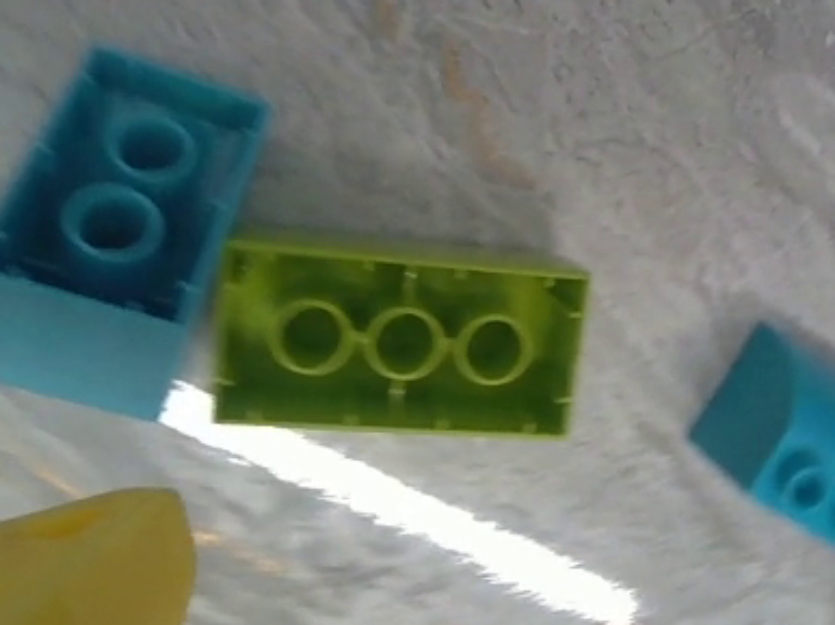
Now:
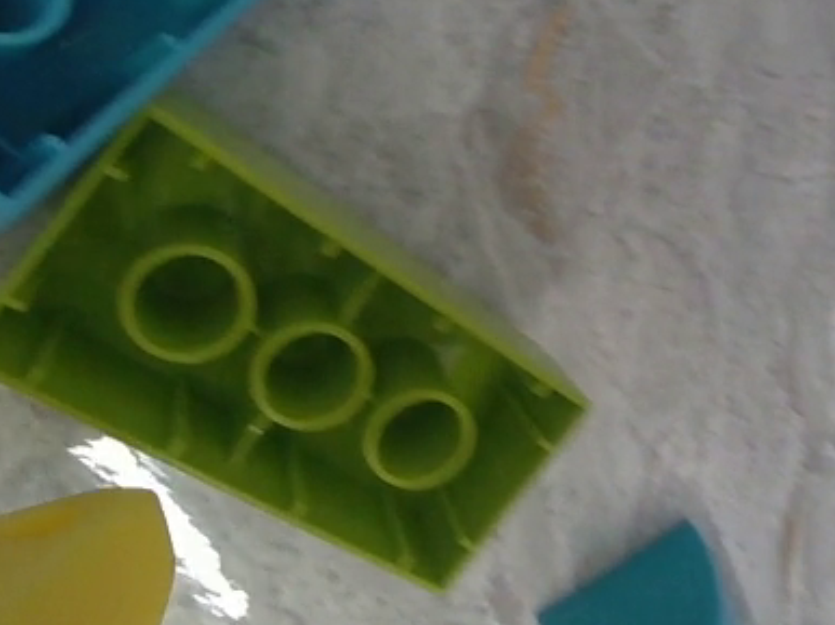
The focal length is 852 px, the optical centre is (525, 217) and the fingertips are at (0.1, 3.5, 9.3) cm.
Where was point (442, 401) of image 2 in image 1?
[492, 320]
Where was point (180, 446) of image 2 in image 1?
[353, 418]
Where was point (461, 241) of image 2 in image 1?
[474, 217]
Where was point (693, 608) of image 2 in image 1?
[777, 379]
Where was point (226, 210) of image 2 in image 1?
[305, 275]
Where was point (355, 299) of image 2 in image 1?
[408, 287]
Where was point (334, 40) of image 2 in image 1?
[322, 143]
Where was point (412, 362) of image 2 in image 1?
[472, 305]
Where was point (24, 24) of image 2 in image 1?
[145, 235]
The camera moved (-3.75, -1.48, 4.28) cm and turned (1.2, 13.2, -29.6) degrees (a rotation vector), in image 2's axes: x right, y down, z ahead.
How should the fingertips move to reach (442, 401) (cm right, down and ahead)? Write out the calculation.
Same point in image 1: (492, 320)
Lens distortion: small
Corrected for the turn = (492, 320) rotated by (-1.2, -13.2, 29.6) degrees = (244, 260)
Shift in x = 244 − 442 = -198 px
Pixels from centre = 244 − 525 = -281 px
Depth = (focal length × move right − pixels from centre × move ahead) ÷ shift = (852 × (-3.75) − (-281) × 4.28) ÷ (-198) = (-3195 − (-1202.68)) ÷ (-198) = -1992.32 ÷ (-198) = 10.1 cm
Right of the camera = (x − centre x) × depth ÷ focal length = (442 − 525) × 10.1 ÷ 852 = -1.0 cm
Down from the camera = (y − centre y) × depth ÷ focal length = (401 − 217) × 10.1 ÷ 852 = 2.2 cm
From the fingertips = (right, down, depth) − fingertips = (-1.0, 2.2, 10.1) − (0.1, 3.5, 9.3) = (-1.1, -1.3, 0.8) cm
If I closed now, would that point be between the fingertips? maybe
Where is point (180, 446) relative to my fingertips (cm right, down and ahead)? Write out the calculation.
Same point in image 1: (353, 418)
Lens distortion: small
Corrected for the turn = (353, 418) rotated by (-1.2, -13.2, 29.6) degrees = (50, 280)
Shift in y = 280 − 446 = -166 px
Pixels from centre = 280 − 217 = 63 px
Depth = (focal length × move down − pixels from centre × move ahead) ÷ shift = (852 × (-1.48) − 63 × 4.28) ÷ (-166) = (-1260.96 − 269.64) ÷ (-166) = -1530.6 ÷ (-166) = 9.2 cm
Right of the camera = (x − centre x) × depth ÷ focal length = (180 − 525) × 9.2 ÷ 852 = -3.7 cm
Down from the camera = (y − centre y) × depth ÷ focal length = (446 − 217) × 9.2 ÷ 852 = 2.5 cm
From the fingertips = (right, down, depth) − fingertips = (-3.7, 2.5, 9.2) − (0.1, 3.5, 9.3) = (-3.8, -1.0, -0.1) cm
If I closed now, would that point be between the fingertips? maybe
